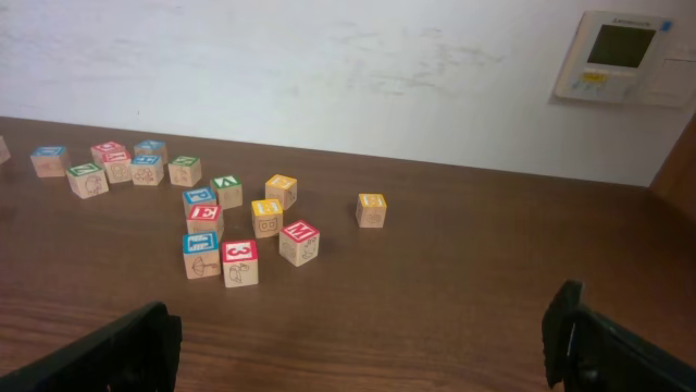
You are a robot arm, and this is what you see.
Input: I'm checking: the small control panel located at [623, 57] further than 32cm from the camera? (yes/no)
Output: yes
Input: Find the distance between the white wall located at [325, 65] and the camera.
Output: 55.1cm
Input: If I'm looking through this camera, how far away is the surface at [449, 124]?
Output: 59.2cm
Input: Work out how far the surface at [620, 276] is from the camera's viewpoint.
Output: 40.2cm
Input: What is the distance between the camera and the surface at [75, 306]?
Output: 28.9cm
